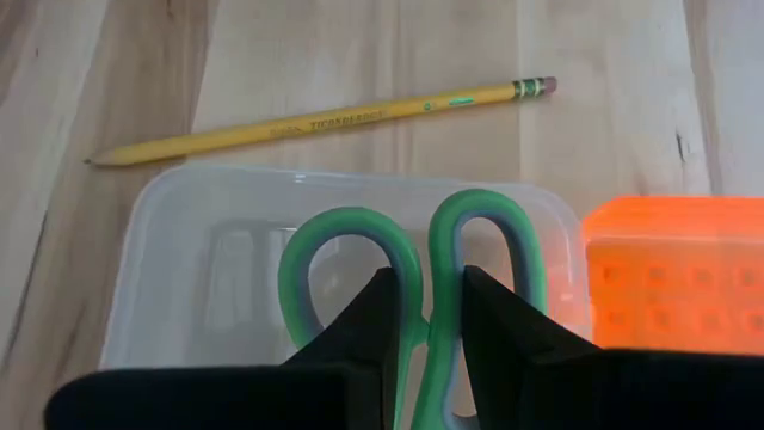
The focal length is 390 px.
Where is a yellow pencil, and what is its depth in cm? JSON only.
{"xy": [182, 145], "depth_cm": 14.4}
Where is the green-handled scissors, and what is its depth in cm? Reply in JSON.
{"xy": [473, 203], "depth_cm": 10.5}
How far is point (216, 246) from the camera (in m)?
0.14
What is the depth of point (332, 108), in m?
0.16
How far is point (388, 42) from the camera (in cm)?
17.1
